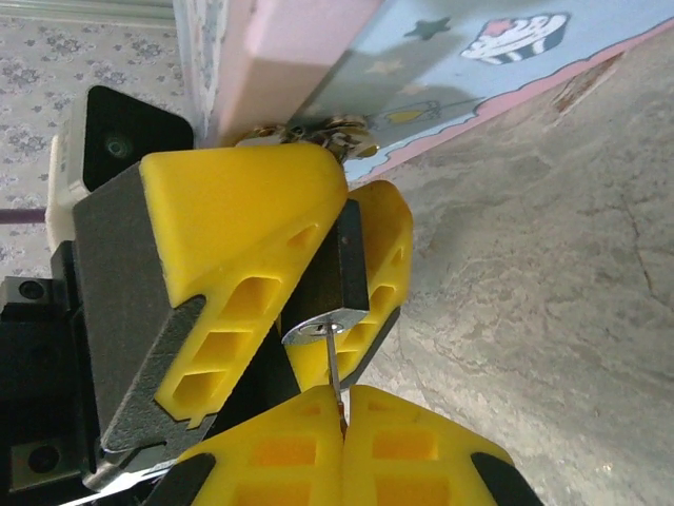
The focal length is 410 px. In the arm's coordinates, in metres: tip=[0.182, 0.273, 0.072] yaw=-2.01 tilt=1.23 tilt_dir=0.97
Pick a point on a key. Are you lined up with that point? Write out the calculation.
Key: pixel (333, 364)
Where the gripper would land, going straight down: (343, 409)
Gap right in the image: about -0.006 m
Gap up in the image: about 0.008 m
Image right, in the arm's axes = (cos(yaw), sin(yaw)) = (cos(-2.01), sin(-2.01)) = (-0.425, -0.905)
Image up, in the arm's axes = (-sin(yaw), cos(yaw)) = (0.905, -0.425)
Move = gap right * image right + gap up * image up = -0.006 * (-0.425, -0.905) + 0.008 * (0.905, -0.425) = (0.010, 0.002) m
New position = tip + move = (0.182, 0.273) + (0.010, 0.002) = (0.192, 0.275) m
Length of the move = sqrt(0.010^2 + 0.002^2) = 0.010 m
Lined up (within 0.02 m)? 0.010 < 0.02, so yes
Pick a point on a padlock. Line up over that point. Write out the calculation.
Padlock: pixel (339, 269)
Where the gripper would land, going straight down: (343, 409)
Gap right in the image: about -0.008 m
Gap up in the image: about 0.031 m
Image right, in the arm's axes = (cos(yaw), sin(yaw)) = (cos(-2.01), sin(-2.01)) = (-0.425, -0.905)
Image up, in the arm's axes = (-sin(yaw), cos(yaw)) = (0.905, -0.425)
Move = gap right * image right + gap up * image up = -0.008 * (-0.425, -0.905) + 0.031 * (0.905, -0.425) = (0.031, -0.006) m
New position = tip + move = (0.182, 0.273) + (0.031, -0.006) = (0.213, 0.267) m
Length of the move = sqrt(0.031^2 + (-0.006)^2) = 0.032 m
Lined up to begin with (within 0.02 m)? 0.032 >= 0.02, so no
